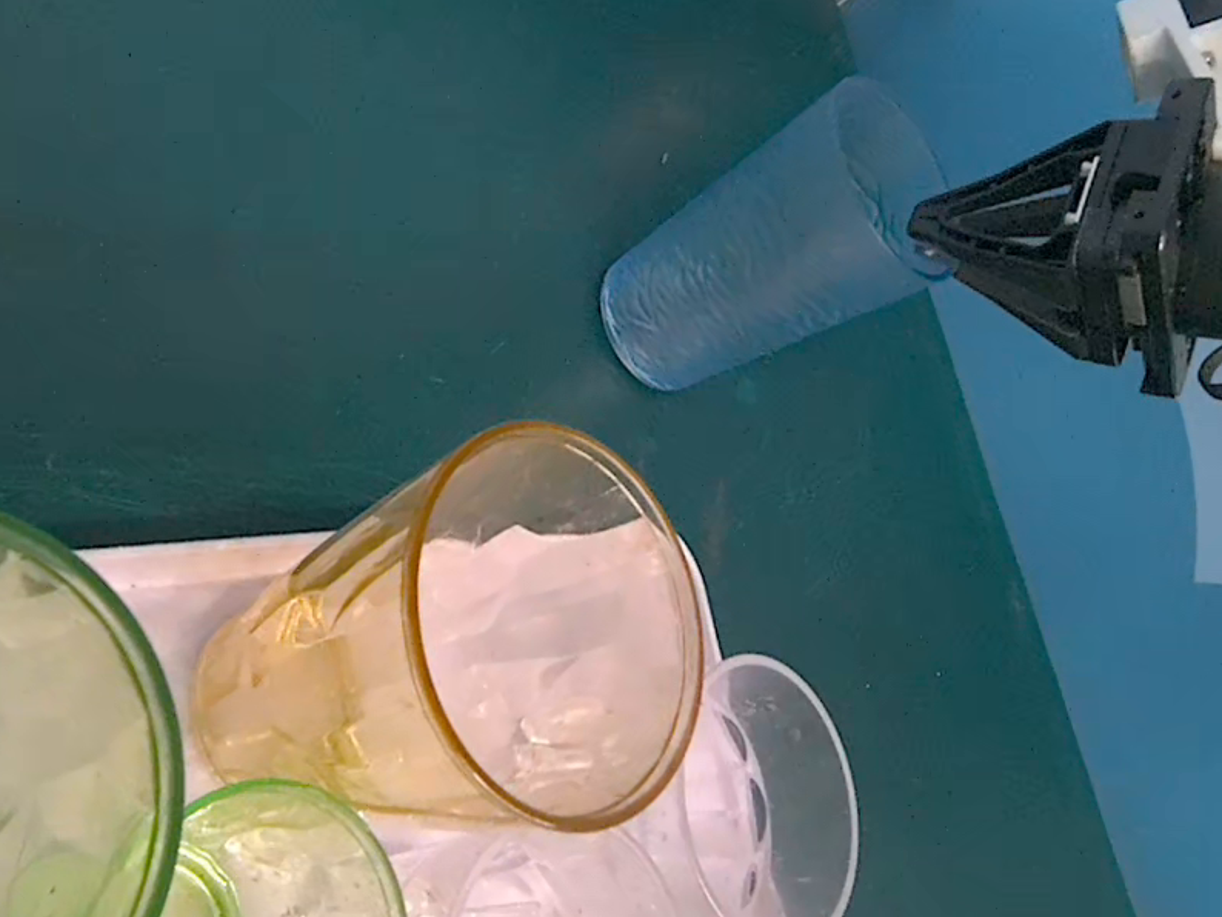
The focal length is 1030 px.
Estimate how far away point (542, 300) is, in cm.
44.5
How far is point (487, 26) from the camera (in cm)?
47.4
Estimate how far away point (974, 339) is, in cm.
68.5
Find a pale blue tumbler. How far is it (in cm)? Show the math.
Position in the image: (779, 256)
Edges: (720, 178), (828, 326)
Size in pixels = √((828 - 720)² + (326 - 178)²) = 183 px
True size ≈ 7.0 cm
Depth = focal length · true size / size in pixels = 1030 · 7.0 / 183 = 39.4 cm
